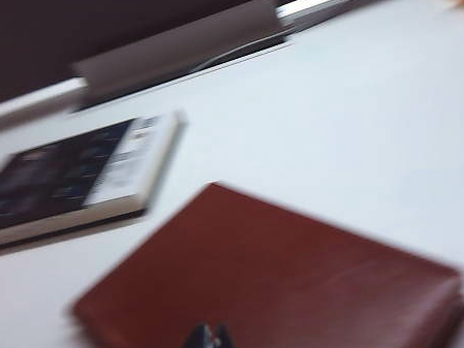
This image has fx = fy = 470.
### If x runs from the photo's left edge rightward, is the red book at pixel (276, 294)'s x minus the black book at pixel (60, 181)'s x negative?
no

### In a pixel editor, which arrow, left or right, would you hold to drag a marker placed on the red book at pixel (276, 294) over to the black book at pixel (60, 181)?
left

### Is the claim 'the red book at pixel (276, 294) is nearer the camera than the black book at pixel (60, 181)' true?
yes

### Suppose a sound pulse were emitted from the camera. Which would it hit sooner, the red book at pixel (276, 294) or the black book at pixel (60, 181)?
the red book

